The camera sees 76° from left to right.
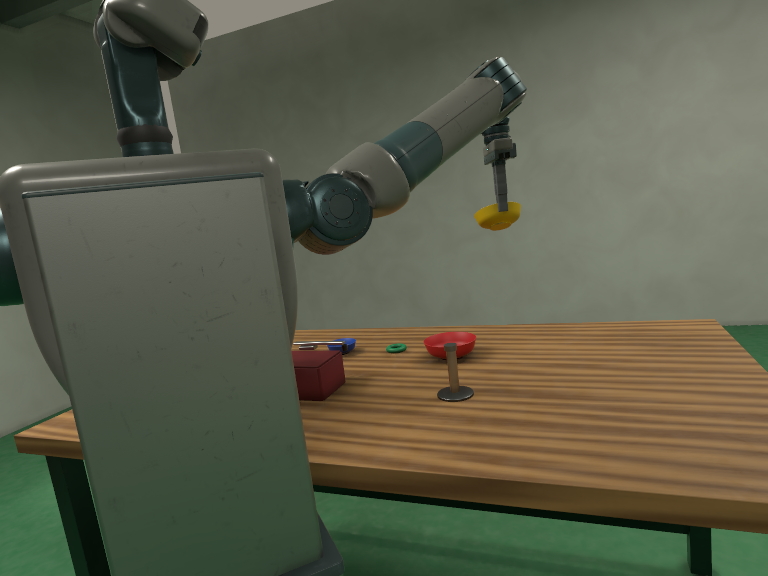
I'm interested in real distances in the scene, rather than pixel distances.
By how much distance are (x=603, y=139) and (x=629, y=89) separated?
0.416 m

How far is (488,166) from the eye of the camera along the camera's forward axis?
4501 mm

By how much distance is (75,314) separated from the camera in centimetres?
43.7

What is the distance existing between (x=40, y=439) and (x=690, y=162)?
4.486 m

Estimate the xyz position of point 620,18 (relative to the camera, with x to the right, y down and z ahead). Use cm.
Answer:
(187.6, -213.8, 391.5)

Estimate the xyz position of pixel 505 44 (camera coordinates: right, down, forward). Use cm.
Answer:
(104.6, -209.7, 425.1)

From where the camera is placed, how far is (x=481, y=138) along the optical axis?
4474 mm

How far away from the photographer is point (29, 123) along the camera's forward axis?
394.1 cm

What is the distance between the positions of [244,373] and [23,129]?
14.896 ft

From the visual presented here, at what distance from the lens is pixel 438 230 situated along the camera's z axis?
15.703ft

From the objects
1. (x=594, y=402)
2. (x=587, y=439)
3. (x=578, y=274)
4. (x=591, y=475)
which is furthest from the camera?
(x=578, y=274)

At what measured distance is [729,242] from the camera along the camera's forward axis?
394.8cm

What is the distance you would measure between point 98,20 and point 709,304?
4.644m

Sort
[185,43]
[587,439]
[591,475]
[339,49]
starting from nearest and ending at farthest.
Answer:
[185,43] → [591,475] → [587,439] → [339,49]

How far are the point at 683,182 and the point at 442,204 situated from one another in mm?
1999

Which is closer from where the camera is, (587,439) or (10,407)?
(587,439)

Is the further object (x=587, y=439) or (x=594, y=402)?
(x=594, y=402)

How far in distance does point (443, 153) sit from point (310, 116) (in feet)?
14.947

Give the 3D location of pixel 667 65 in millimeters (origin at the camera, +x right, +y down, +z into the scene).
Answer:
(2220, -1742, 3865)

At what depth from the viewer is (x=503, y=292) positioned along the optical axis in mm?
4678

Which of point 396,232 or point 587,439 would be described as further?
point 396,232

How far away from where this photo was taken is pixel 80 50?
438.6 centimetres

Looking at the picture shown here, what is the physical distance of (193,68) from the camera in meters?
5.419
